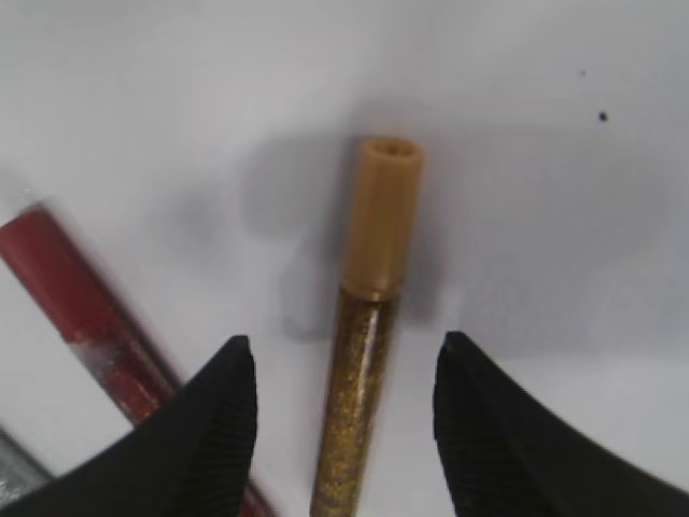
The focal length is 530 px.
How big is the gap between the gripper tips and the red glue at column 86, row 312? Give it in cm. Just the number.
Answer:
6.5
Lining up with the gold glue at column 371, row 324 — what's the left/right and up/down move for the gripper? Give it in cm. Just the number. Positive means left and down.
Answer:
[-0.7, -0.7]
Compute the depth of the gold glue at column 371, row 324 in camera coordinates. Give it in cm. Just the number.
Answer:
11.7
